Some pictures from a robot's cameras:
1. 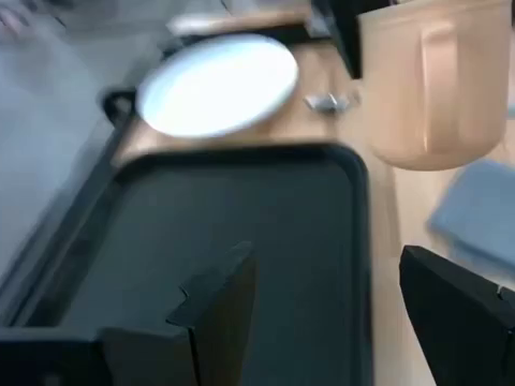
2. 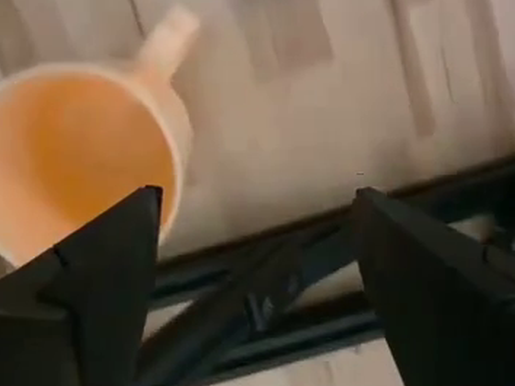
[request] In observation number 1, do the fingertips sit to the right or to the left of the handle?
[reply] left
